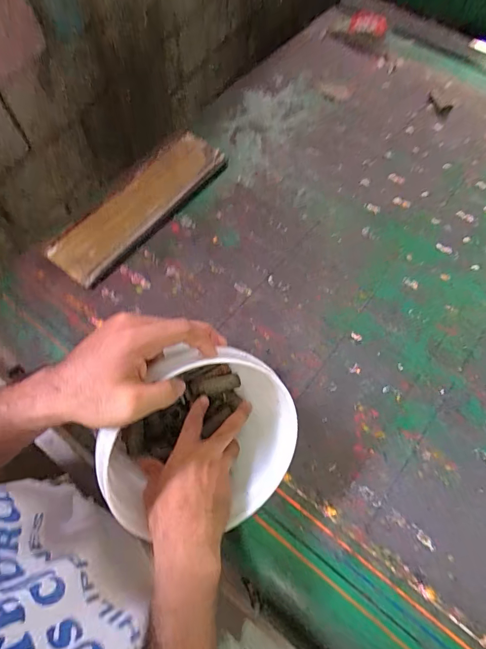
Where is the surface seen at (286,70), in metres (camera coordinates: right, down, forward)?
(0.103, -0.594, 0.867)

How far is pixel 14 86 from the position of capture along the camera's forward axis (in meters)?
1.01

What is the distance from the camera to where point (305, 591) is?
475mm

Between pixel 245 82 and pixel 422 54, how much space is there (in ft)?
1.48

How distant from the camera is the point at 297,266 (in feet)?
2.24

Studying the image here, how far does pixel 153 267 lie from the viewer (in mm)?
670

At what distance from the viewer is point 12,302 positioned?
2.059 feet

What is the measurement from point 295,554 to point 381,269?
483 millimetres

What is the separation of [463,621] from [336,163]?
774mm

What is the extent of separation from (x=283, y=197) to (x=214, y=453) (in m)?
0.53

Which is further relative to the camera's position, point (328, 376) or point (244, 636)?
point (328, 376)

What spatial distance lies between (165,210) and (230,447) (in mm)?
474

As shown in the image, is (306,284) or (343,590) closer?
(343,590)

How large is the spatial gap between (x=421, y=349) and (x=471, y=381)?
0.09 metres

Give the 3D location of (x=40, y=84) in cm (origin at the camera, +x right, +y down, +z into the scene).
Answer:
(-54.7, -64.7, 100.1)

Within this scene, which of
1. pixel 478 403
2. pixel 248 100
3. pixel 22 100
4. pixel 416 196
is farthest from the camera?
pixel 22 100

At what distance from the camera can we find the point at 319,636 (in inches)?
17.76

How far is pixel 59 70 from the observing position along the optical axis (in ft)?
3.14

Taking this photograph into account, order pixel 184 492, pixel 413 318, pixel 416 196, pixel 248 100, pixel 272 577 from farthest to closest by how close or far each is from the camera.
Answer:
1. pixel 248 100
2. pixel 416 196
3. pixel 413 318
4. pixel 272 577
5. pixel 184 492

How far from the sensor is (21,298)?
2.081ft

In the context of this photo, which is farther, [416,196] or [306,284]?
[416,196]

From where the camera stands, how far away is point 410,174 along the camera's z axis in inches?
30.33

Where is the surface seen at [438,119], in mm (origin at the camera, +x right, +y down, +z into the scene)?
(437, -457, 827)
